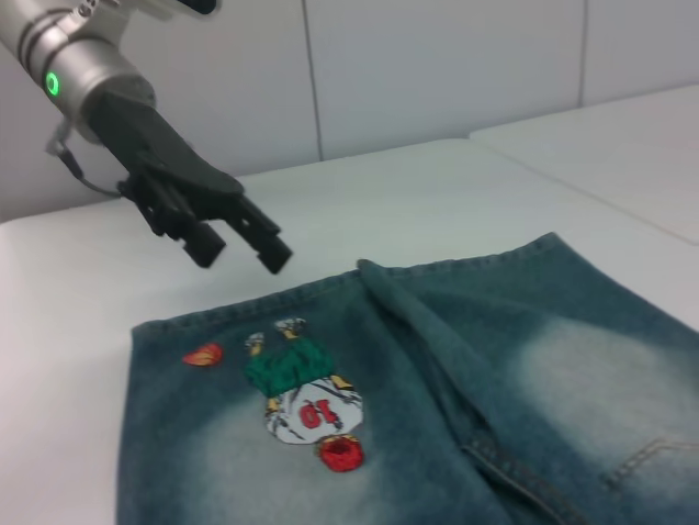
The spot at x=255, y=356 is at a depth of forty-six centimetres.
Between the spot at x=513, y=131 and the spot at x=272, y=409, the one that lies farther from the camera is the spot at x=513, y=131.
From the lens, the spot at x=402, y=347 is about forty-four centimetres away.
The straight-line distance between the spot at x=272, y=409 and the spot at x=402, y=347 is ten centimetres.
